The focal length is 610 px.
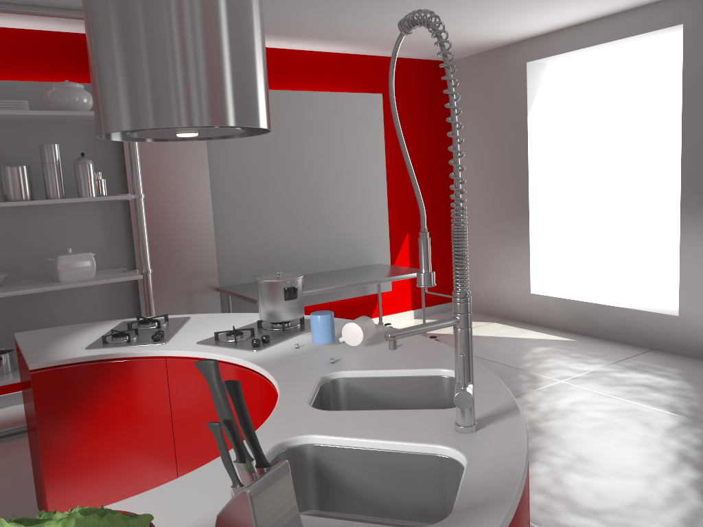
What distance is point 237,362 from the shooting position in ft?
6.61

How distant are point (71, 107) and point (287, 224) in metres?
1.89

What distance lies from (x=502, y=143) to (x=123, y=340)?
4.42 meters

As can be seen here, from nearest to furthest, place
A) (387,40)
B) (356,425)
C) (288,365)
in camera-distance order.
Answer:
(356,425) → (288,365) → (387,40)

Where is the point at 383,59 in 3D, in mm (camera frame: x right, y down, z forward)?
(304, -1947, 5804)

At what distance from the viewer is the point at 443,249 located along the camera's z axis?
6417 mm

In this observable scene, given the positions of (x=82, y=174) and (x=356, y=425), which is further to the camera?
(x=82, y=174)

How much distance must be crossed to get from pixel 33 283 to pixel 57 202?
57cm

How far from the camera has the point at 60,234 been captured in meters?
4.13

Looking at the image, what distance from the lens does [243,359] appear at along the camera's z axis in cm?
200

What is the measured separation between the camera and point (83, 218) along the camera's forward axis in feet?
13.8

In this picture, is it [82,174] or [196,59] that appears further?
[82,174]

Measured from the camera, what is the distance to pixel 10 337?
4.02 m

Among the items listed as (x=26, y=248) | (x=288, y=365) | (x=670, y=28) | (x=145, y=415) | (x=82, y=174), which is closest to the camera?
(x=288, y=365)

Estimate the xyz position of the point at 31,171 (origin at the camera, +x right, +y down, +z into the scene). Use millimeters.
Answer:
(-2101, -607, 4003)

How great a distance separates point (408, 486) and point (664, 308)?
13.9 ft

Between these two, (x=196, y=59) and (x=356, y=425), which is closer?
(x=356, y=425)

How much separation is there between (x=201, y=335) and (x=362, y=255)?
3226mm

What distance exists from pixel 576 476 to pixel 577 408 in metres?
0.87

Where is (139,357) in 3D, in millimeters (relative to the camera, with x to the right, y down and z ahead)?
(-767, 338, 2198)

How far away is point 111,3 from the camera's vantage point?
6.54 feet

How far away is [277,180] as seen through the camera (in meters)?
4.97

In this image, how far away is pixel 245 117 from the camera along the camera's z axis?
214 cm
